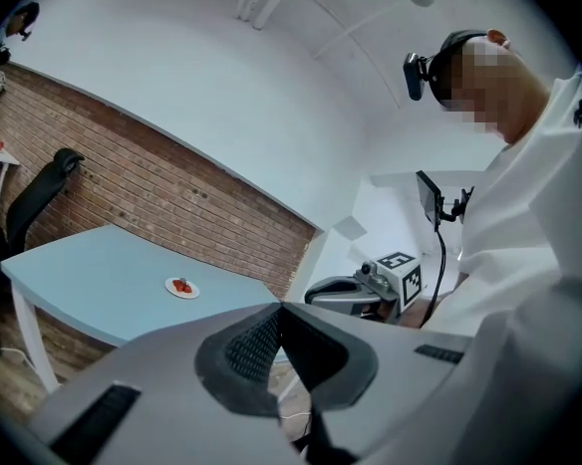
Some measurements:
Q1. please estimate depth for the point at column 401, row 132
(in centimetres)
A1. 124.5 centimetres

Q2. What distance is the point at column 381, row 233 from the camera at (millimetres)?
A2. 1742 millimetres

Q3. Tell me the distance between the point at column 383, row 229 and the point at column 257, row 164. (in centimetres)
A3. 165.3 centimetres

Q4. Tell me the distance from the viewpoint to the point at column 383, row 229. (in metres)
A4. 1.747 metres

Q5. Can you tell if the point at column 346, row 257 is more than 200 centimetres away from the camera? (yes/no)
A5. no

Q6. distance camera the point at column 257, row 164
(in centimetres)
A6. 94.9 centimetres

